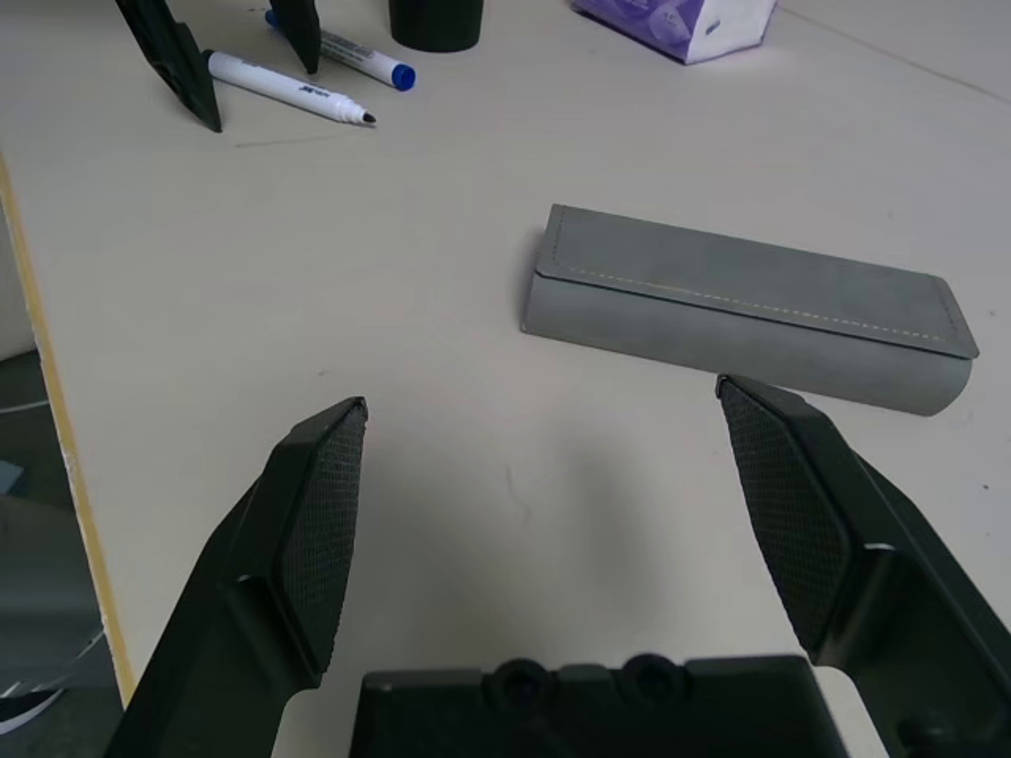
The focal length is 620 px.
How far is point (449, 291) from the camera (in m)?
0.253
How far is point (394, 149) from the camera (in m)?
0.325
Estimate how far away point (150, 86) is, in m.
0.349
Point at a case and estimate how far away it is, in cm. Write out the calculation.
Pixel: (743, 308)
Edge pixels: (535, 264), (979, 356)
Size in pixels = sqrt((979 - 535)**2 + (356 - 264)**2) = 453 px
True size ~ 15.6 cm
Depth = focal length * true size / size in pixels = 620 * 15.6 / 453 = 21.4 cm
